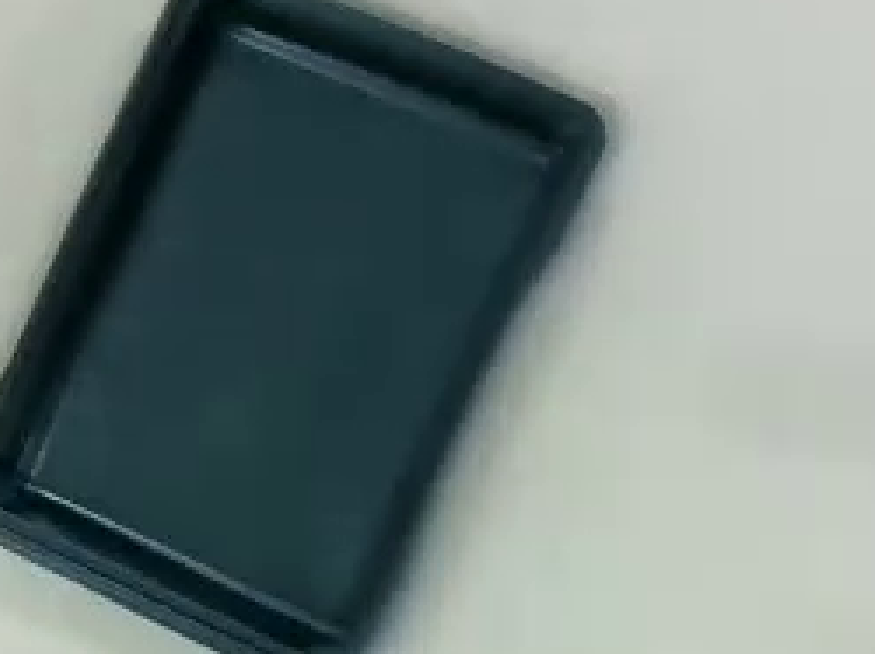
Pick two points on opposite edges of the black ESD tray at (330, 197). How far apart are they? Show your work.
Physical size ≈ 18.7 cm
Edges: (141, 609), (406, 30)
Size in the image = √((406 − 141)² + (609 − 30)²) = 637 px
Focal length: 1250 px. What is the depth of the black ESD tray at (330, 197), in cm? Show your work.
Depth = focal length × physical size / size in the image = 1250 × 18.7 / 637 = 36.7 cm
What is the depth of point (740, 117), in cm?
36.1
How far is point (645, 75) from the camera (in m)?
0.364
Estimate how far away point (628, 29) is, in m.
0.364
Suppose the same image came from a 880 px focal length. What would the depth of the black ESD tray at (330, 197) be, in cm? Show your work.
Depth = focal length × physical size / size in the image = 880 × 18.7 / 637 = 25.8 cm
